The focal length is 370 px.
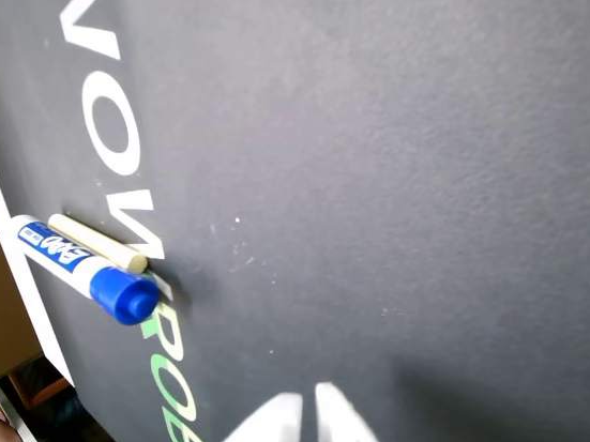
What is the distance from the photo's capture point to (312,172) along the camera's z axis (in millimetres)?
89

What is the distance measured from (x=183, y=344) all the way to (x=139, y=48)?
0.397ft

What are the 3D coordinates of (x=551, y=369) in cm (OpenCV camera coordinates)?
(4.8, 2.8, 6.9)

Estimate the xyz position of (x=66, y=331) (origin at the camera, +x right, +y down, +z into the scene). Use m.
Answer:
(-0.182, 0.088, 0.297)

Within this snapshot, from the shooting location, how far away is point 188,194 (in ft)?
0.409

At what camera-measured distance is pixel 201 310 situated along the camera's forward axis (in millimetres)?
146

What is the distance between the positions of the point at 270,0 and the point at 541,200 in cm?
6.6

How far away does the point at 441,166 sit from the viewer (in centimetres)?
7.0

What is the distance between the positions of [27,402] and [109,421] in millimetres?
1300

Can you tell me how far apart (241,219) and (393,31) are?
0.214ft

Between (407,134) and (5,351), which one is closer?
(407,134)

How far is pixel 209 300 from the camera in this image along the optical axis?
0.459ft

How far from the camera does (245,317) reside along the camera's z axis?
128mm

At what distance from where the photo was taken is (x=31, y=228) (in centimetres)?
18.6

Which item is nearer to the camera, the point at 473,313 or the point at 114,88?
the point at 473,313

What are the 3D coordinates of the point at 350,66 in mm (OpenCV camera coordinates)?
(11, -30, 74)

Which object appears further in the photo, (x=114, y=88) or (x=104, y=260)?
(x=104, y=260)

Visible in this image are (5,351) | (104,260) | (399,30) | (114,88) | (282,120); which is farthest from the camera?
(5,351)

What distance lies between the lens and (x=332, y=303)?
9.9cm

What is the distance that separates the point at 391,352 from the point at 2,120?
10.03 inches

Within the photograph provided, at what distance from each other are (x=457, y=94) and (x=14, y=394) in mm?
1900

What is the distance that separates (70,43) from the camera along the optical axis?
0.460ft

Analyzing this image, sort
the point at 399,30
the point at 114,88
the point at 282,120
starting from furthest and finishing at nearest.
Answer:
the point at 114,88 → the point at 282,120 → the point at 399,30
